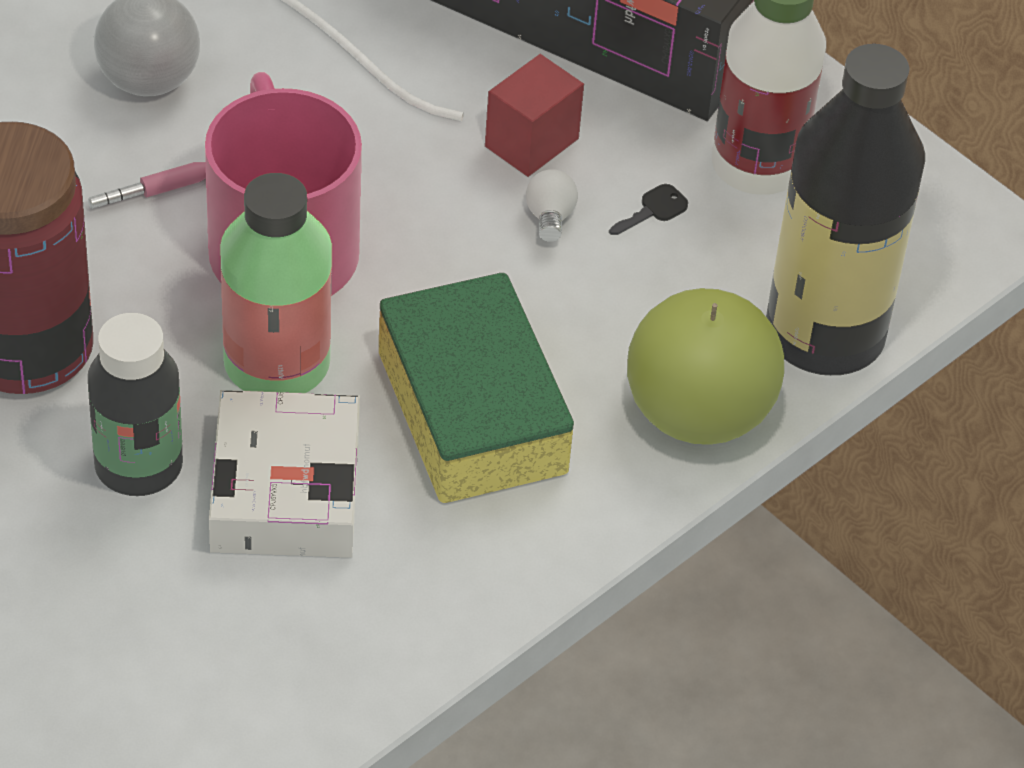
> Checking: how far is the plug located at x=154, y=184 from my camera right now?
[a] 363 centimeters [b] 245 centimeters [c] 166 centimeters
c
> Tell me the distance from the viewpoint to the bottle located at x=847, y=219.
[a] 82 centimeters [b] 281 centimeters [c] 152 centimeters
c
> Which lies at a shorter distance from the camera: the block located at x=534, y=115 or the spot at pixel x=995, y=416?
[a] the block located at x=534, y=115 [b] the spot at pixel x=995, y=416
a
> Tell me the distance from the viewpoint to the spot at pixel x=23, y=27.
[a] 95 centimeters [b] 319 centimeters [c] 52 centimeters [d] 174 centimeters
d
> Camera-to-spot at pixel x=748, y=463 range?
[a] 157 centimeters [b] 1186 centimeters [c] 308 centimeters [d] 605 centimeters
a
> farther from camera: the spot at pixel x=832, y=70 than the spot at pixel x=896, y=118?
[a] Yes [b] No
a
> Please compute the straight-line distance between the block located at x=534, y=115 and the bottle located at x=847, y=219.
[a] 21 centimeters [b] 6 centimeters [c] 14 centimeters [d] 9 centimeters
a
